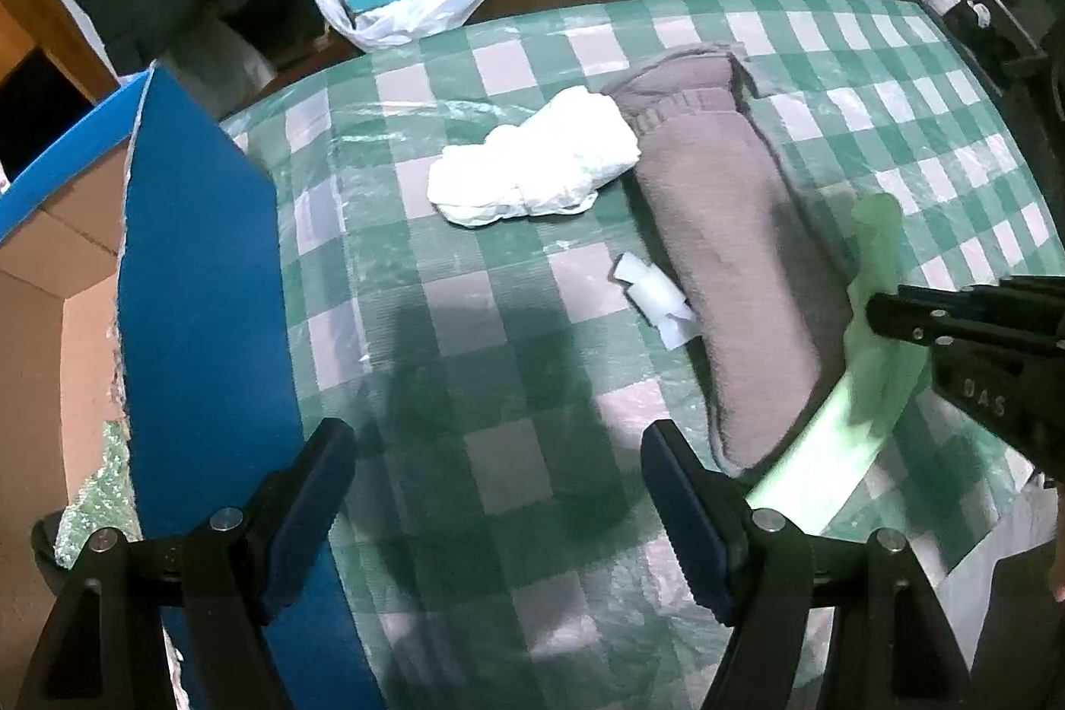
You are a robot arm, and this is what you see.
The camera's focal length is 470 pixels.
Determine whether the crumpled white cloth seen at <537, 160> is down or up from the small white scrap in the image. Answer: up
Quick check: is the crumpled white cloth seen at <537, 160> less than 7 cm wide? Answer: yes
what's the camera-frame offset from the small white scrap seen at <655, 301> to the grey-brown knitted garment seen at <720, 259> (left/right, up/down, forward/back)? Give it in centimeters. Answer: right by 2.0 cm; up by 1.7 cm; back by 2.5 cm
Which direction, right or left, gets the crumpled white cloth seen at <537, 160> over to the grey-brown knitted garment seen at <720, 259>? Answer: right
